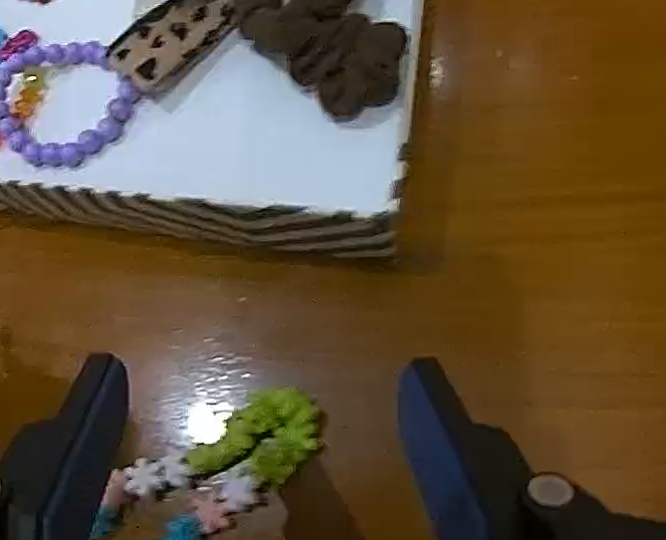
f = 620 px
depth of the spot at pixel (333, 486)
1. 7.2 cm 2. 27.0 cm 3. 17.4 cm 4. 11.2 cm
3
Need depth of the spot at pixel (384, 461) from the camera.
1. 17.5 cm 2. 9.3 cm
1
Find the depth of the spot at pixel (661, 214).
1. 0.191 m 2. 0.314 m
1
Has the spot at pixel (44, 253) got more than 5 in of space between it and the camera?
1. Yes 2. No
1
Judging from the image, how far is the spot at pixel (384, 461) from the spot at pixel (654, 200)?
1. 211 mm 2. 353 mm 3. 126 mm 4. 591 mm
3
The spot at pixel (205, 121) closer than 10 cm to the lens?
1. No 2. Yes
1
